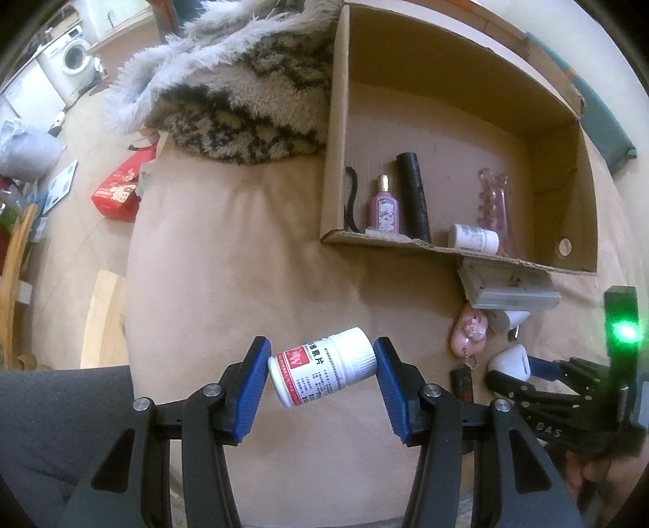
Q: How far does the black cylinder located at [413, 197] lie from the point of view of this shot?
A) 7.8 in B) 17.0 in C) 3.6 in
A: A
Q: Camera-to-furry blanket located at [227, 97] range?
A) 6.4 in B) 12.7 in
A: A
Q: From the camera, how far is the small white bottle located at [473, 239]?
A) 23.1 in B) 7.5 in C) 13.2 in
A: B
